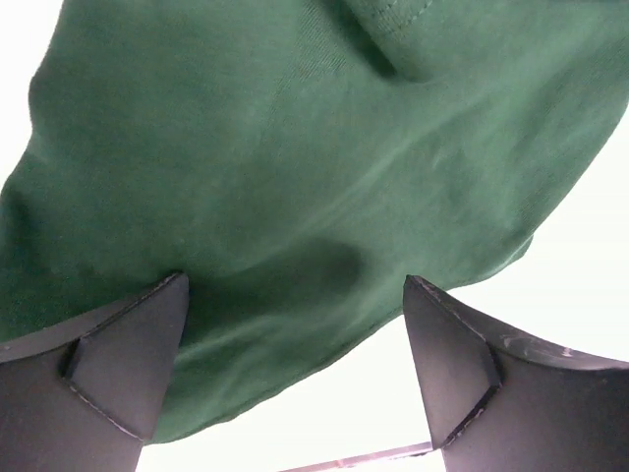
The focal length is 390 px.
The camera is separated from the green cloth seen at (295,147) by 12.9 centimetres.
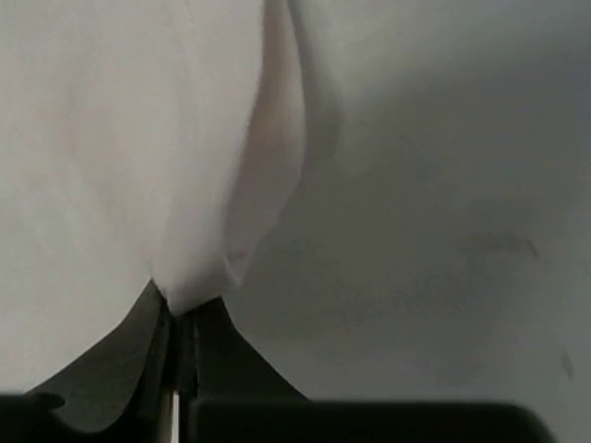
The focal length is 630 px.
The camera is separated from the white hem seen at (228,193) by 13.2 centimetres.
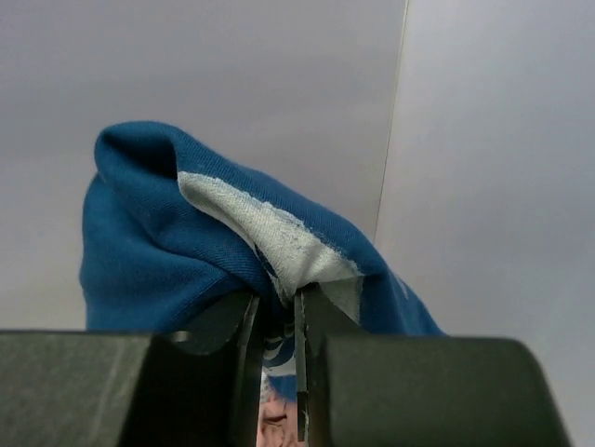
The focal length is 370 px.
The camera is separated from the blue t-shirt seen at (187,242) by 10.5 centimetres.
